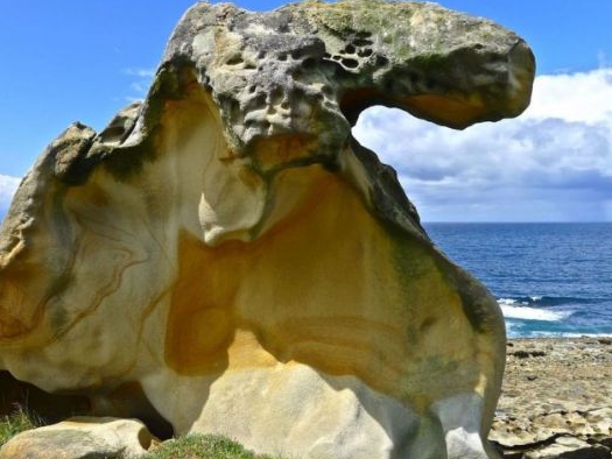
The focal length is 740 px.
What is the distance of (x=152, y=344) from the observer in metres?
6.39

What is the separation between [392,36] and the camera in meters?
5.40

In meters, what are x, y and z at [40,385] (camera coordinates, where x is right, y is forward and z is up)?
(-2.32, 6.46, -1.36)

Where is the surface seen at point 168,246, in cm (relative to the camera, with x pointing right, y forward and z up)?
(-116, 624, -14)

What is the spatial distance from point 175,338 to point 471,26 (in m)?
3.52

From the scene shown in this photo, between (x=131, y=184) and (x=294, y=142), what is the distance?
1.93 meters

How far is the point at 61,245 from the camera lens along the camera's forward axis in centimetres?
607

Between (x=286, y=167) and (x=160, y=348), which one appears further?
(x=160, y=348)

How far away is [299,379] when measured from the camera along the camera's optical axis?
19.7ft

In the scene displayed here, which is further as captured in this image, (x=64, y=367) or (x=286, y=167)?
(x=64, y=367)

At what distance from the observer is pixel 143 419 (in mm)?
6518

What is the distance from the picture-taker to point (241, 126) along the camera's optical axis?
4.95 m

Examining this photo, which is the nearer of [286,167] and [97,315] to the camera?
[286,167]

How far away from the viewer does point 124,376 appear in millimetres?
6472

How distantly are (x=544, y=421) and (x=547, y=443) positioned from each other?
76 cm

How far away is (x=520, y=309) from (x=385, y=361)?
3788 cm

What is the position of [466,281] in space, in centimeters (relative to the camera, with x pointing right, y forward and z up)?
(125, 581, -40)

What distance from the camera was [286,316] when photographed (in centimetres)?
616

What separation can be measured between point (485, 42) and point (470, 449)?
2.93m

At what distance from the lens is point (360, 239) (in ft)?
19.6

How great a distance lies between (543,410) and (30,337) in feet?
27.9
